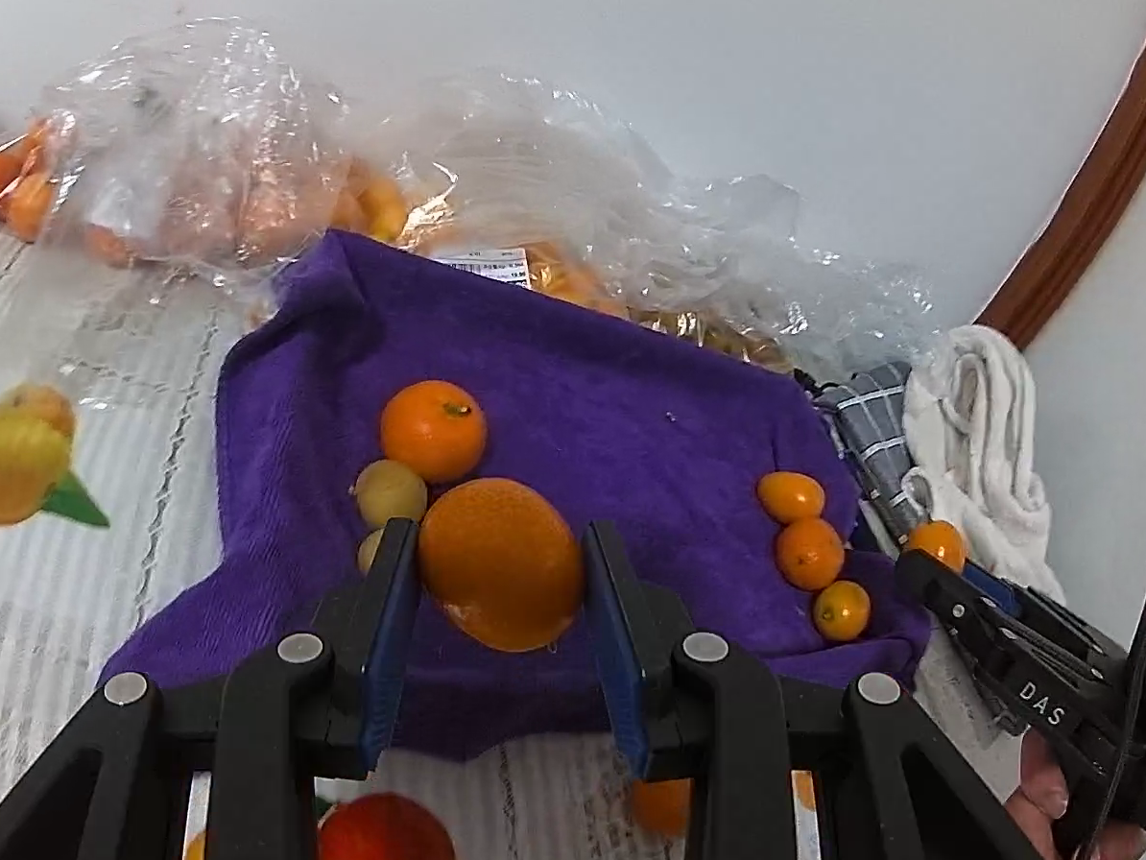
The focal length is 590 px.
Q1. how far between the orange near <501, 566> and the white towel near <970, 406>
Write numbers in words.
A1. Nineteen inches.

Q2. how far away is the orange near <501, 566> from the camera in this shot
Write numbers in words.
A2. Four inches.

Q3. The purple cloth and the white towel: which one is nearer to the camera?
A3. The purple cloth.

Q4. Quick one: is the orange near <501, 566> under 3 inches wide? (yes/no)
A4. Yes.

